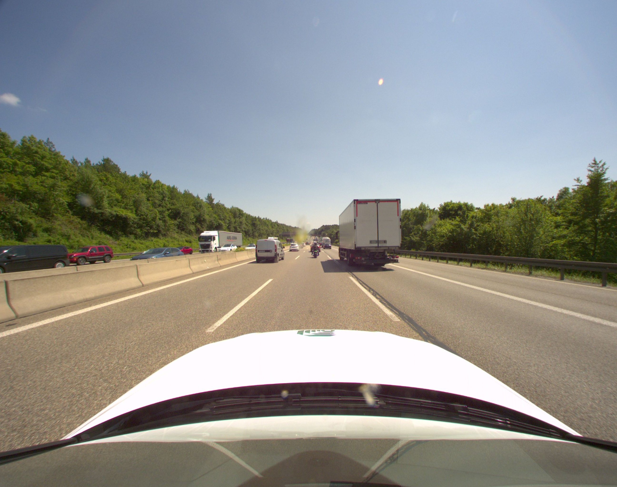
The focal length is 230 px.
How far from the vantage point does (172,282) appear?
9.32 meters

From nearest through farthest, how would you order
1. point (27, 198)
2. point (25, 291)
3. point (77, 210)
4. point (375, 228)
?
point (25, 291) → point (375, 228) → point (27, 198) → point (77, 210)

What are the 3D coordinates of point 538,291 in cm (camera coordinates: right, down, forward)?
(670, 144, 685)

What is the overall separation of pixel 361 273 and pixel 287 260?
1046cm

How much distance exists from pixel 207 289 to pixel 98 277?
305cm

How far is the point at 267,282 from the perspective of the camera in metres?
9.16

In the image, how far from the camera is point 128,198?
46.6 metres

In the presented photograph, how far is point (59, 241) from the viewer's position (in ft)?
95.8

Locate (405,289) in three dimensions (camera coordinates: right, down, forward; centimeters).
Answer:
(301, 150, 748)

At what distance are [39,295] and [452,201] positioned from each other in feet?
162

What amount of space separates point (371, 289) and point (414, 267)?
7780 mm

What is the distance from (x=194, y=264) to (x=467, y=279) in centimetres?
1300

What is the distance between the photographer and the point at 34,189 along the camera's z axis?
1160 inches

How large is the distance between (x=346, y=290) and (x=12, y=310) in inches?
307

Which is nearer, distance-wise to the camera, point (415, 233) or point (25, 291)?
point (25, 291)

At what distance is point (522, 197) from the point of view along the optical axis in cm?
2997

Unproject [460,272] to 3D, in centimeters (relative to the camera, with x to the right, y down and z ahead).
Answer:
(719, 147, 1124)

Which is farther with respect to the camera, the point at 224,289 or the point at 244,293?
the point at 224,289

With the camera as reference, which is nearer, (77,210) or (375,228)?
(375,228)

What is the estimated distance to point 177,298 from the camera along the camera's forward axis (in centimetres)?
662

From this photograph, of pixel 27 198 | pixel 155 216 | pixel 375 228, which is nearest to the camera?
pixel 375 228

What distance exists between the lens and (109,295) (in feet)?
23.2

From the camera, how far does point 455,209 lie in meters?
39.1
